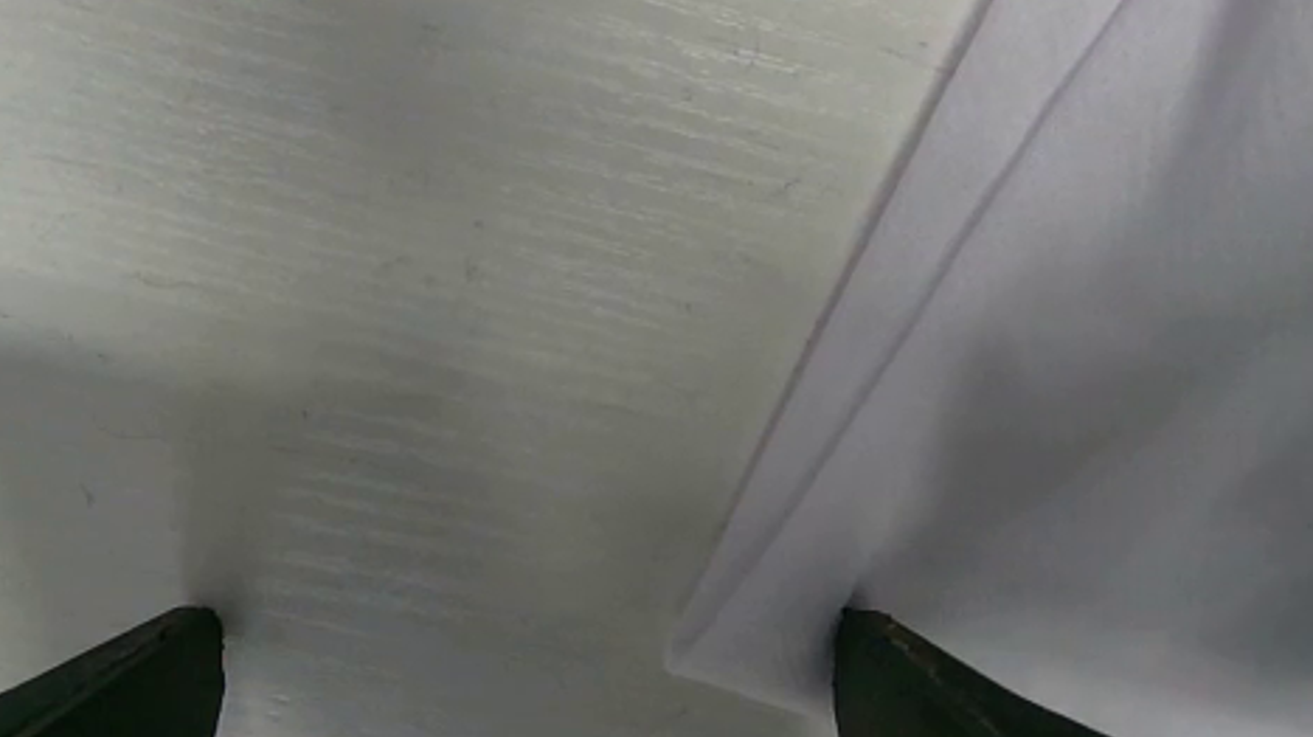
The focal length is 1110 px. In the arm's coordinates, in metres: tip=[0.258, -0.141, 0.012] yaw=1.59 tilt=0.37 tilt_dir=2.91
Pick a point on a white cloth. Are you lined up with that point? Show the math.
White cloth: pixel (1128, 426)
Spot straight below the gripper: (520, 621)
Error right in the picture ≈ 0.079 m
Error up in the picture ≈ 0.028 m
Picture right, in the arm's axes = (cos(yaw), sin(yaw)) = (cos(1.59), sin(1.59)) = (-0.019, 1.000)
Picture up, in the arm's axes = (-sin(yaw), cos(yaw)) = (-1.000, -0.019)
Move = error right × picture right + error up × picture up = 0.079 × (-0.019, 1.000) + 0.028 × (-1.000, -0.019) = (-0.030, 0.078) m
Goal = tip + move = (0.258, -0.141) + (-0.030, 0.078) = (0.228, -0.063) m
Distance to move = √((-0.030)² + 0.078²) = 0.084 m
Lined up (within 0.02 m)? 0.084 ≥ 0.02, so no
